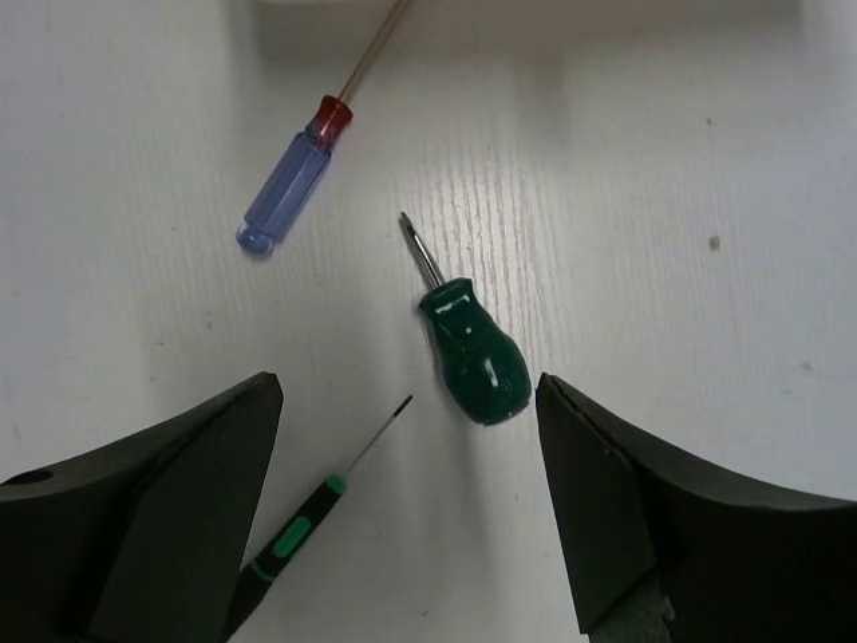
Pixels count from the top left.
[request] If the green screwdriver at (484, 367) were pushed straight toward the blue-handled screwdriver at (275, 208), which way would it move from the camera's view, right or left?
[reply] Left
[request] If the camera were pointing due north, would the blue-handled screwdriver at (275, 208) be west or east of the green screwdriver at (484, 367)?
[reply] West
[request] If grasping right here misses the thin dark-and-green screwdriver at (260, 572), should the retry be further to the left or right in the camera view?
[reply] Left
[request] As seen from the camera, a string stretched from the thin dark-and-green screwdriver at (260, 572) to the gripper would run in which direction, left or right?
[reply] Right
